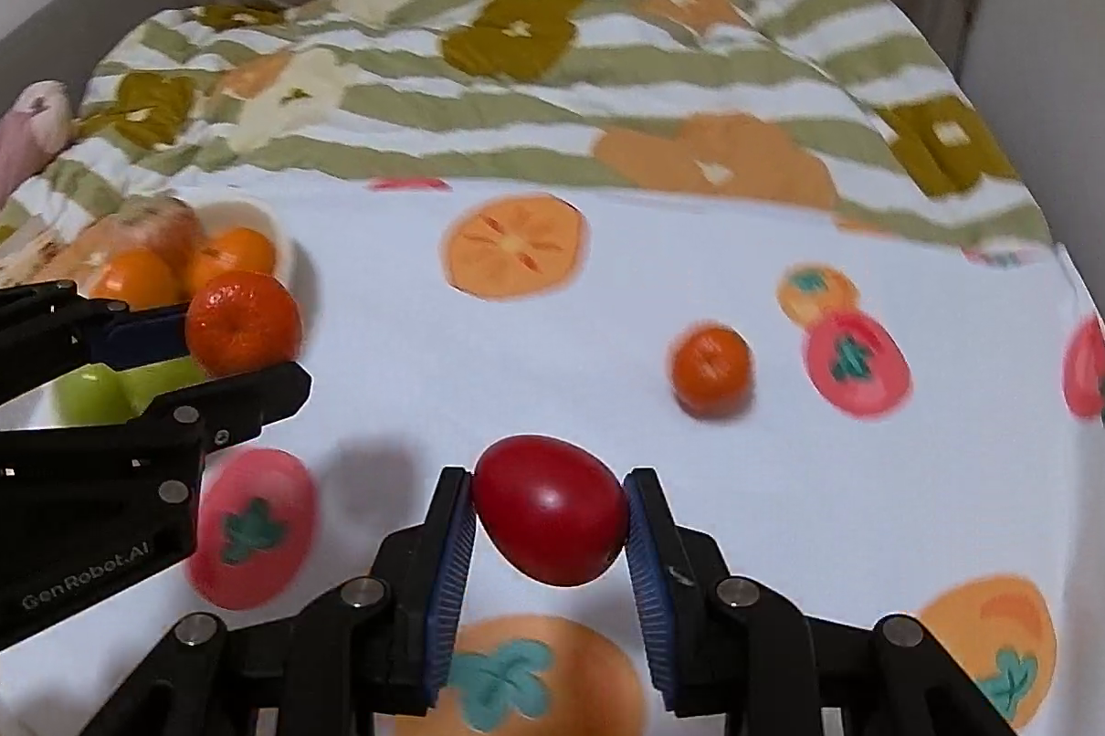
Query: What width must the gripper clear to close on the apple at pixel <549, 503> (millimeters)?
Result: Best guess: 34mm.
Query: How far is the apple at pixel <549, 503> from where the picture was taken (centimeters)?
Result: 10.3cm.
